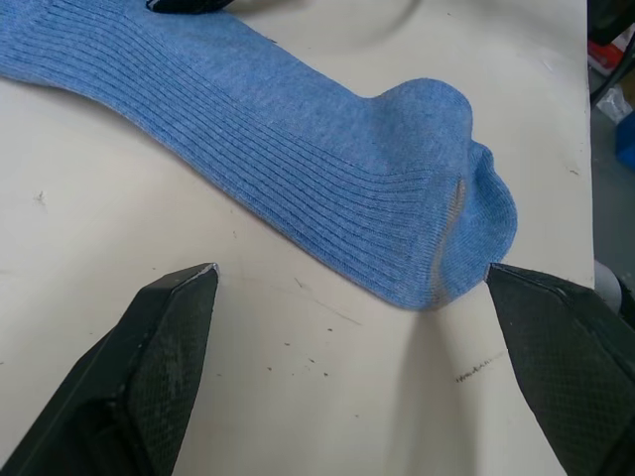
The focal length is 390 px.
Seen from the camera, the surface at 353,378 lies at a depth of 10.1 cm.
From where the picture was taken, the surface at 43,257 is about 9.5 cm away.
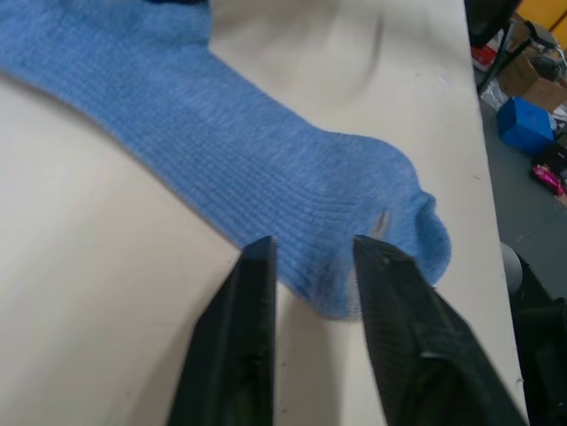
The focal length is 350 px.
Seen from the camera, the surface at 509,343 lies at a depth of 13.4 cm.
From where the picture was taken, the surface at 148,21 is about 14.5 cm away.
